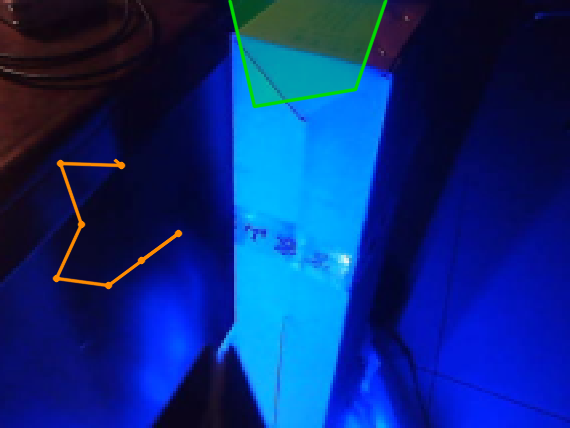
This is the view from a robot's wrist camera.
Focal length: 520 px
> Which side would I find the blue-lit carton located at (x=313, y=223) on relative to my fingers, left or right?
Right.
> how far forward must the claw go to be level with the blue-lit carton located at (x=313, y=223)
Approximately 0.269 metres.
